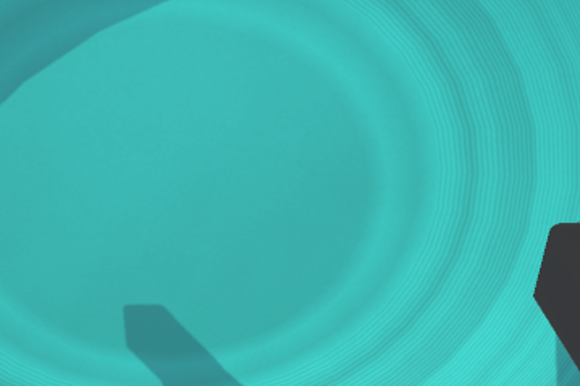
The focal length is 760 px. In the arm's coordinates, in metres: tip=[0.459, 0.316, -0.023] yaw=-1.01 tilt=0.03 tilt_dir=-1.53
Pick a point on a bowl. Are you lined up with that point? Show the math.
Bowl: pixel (178, 92)
Where the gripper would land: (172, 86)
Offset right in the image ~ 0.002 m
Offset up in the image ~ -0.001 m
Image right, in the arm's axes = (cos(yaw), sin(yaw)) = (cos(-1.01), sin(-1.01)) = (0.532, -0.847)
Image up, in the arm's axes = (-sin(yaw), cos(yaw)) = (0.847, 0.532)
Move = offset right * image right + offset up * image up = 0.002 * (0.532, -0.847) + (-0.001) * (0.847, 0.532) = (0.000, -0.002) m
Goal = tip + move = (0.459, 0.316) + (0.000, -0.002) = (0.459, 0.314) m
Distance to move = sqrt(0.000**2 + (-0.002)**2) = 0.002 m
Lined up (within 0.02 m)? 0.002 < 0.02, so yes
